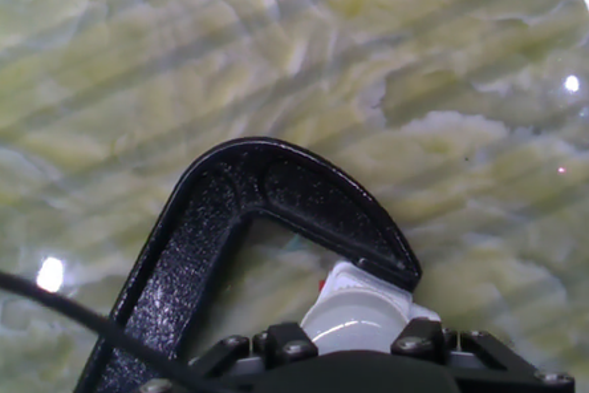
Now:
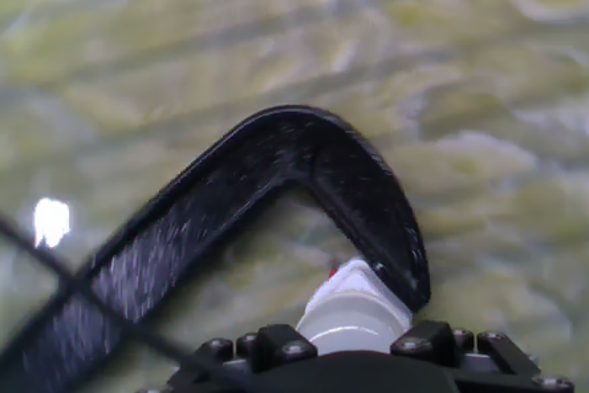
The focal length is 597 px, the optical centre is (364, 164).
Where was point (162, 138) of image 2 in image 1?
[128, 169]
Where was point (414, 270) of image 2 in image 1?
[398, 254]
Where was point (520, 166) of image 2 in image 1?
[490, 138]
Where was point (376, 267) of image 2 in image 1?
[359, 262]
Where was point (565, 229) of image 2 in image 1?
[544, 193]
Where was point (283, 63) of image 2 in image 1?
[236, 73]
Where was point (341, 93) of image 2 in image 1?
[301, 94]
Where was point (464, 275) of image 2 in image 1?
[451, 256]
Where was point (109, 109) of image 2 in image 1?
[71, 148]
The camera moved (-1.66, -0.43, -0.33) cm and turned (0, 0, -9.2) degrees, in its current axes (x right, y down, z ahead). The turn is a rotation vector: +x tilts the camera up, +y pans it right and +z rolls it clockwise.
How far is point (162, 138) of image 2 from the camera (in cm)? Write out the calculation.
Match in image 1: (128, 169)
Lens distortion: small
Corrected for the turn = (128, 169) rotated by (0, 0, 9.2) degrees = (130, 131)
Shift in x = 130 - 162 = -32 px
Pixels from centre = 130 - 364 = -234 px
Depth = (focal length × move right - pixels from centre × move ahead) / shift = (597 × (-1.66) - (-234) × (-0.33)) / (-32) = (-991.02 - 77.22) / (-32) = -1068.24 / (-32) = 33.4 cm
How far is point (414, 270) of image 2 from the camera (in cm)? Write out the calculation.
Match in image 1: (398, 254)
Lens distortion: small
Corrected for the turn = (398, 254) rotated by (0, 0, 9.2) degrees = (383, 258)
Shift in x = 383 - 414 = -31 px
Pixels from centre = 383 - 364 = 19 px
Depth = (focal length × move right - pixels from centre × move ahead) / shift = (597 × (-1.66) - 19 × (-0.33)) / (-31) = (-991.02 - (-6.27)) / (-31) = -984.75 / (-31) = 31.8 cm
